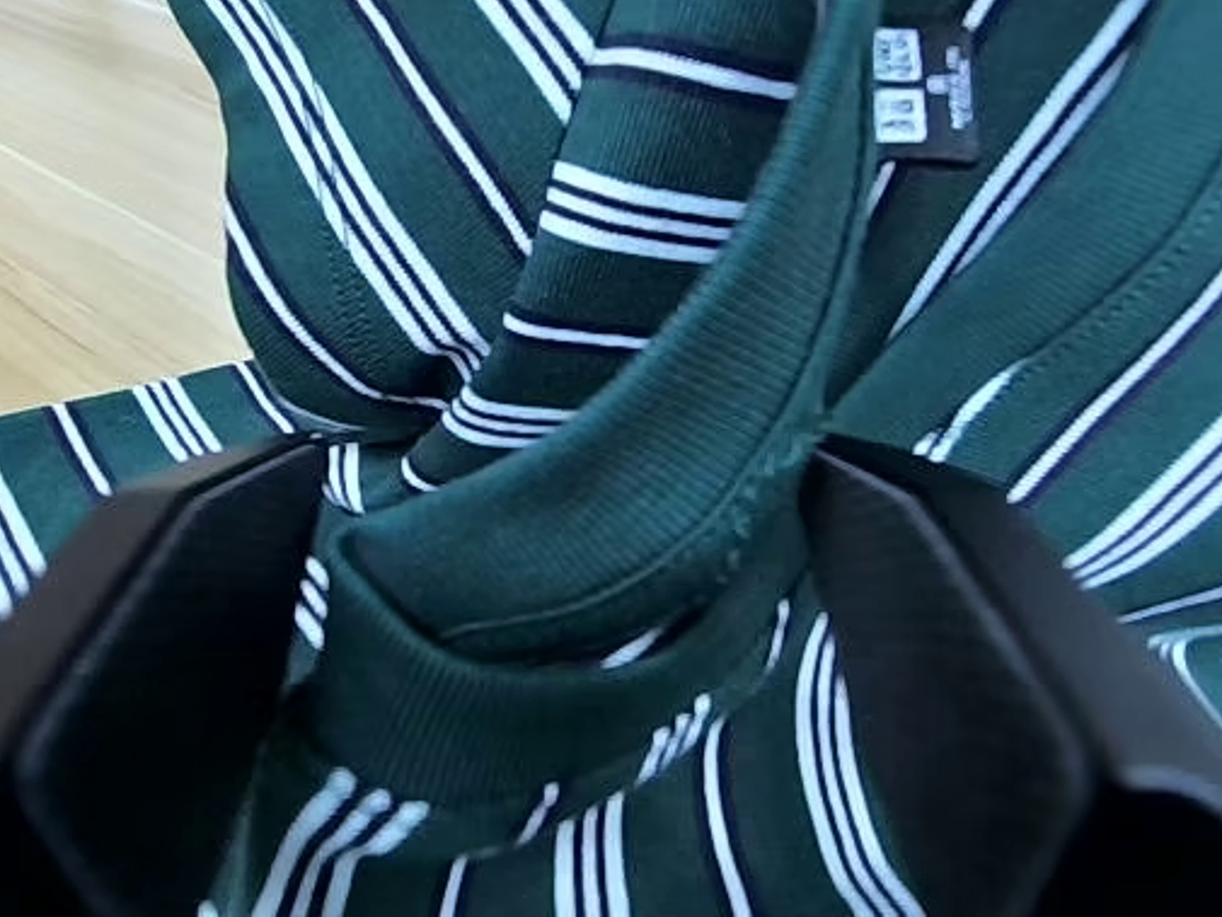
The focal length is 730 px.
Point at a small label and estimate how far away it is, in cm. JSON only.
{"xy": [925, 71], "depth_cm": 9.8}
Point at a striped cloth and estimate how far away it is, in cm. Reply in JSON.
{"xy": [531, 15], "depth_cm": 10.6}
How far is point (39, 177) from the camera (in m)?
0.259
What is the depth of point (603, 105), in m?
0.090
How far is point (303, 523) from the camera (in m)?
0.086
